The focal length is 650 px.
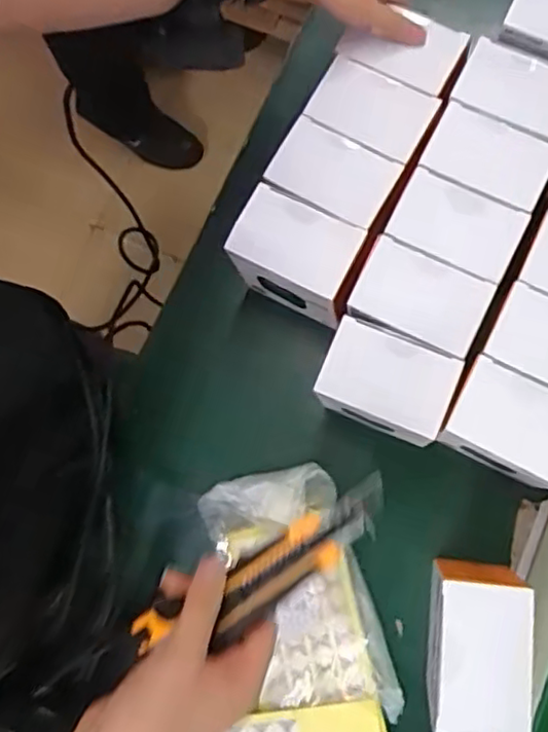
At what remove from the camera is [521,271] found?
0.48 m

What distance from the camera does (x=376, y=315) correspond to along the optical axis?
491mm

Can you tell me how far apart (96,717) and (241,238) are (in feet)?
1.09

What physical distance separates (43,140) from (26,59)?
0.17m

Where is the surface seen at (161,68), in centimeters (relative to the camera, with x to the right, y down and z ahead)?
(-23.1, -62.2, 134.7)

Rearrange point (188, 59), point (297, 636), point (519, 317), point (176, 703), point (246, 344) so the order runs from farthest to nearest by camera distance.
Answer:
point (188, 59), point (246, 344), point (297, 636), point (519, 317), point (176, 703)

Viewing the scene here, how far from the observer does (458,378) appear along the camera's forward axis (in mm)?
475

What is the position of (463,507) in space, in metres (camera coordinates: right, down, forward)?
(0.168, 0.124, 0.570)

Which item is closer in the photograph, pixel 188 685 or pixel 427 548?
pixel 188 685

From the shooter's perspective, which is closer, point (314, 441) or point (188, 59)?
point (314, 441)

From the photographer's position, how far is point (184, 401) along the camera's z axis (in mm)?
609

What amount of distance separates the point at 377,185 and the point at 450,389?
173 millimetres

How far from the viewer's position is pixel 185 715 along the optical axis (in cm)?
33.5

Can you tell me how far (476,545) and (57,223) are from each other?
125.7cm

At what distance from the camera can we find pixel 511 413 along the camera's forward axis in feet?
1.52

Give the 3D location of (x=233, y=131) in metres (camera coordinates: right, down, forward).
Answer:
(-0.087, -0.519, 1.419)

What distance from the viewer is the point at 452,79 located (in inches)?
20.29

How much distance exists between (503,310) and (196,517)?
0.990 ft

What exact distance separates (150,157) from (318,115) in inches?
42.20

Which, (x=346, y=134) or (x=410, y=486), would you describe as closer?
(x=346, y=134)

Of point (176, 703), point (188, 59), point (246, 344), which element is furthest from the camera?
point (188, 59)

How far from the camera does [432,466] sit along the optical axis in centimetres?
58.1

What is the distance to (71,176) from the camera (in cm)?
148.6
